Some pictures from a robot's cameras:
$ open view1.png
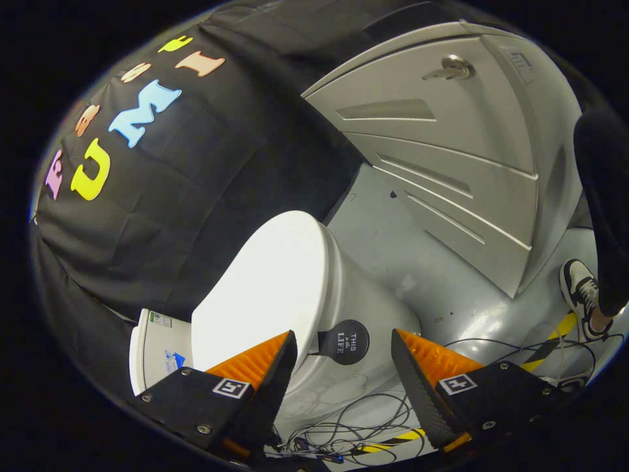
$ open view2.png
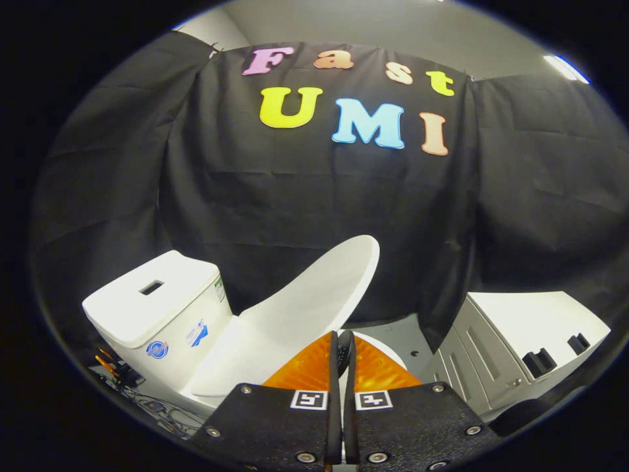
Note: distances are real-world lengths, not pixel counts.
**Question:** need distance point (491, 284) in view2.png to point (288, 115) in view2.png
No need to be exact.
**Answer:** Just about 140cm.

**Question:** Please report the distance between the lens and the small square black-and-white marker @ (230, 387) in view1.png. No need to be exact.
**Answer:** I'd estimate 6cm.

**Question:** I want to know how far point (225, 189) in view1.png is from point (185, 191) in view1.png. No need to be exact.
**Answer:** 19cm or so.

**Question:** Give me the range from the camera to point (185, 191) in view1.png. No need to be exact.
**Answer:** Roughly 80cm.

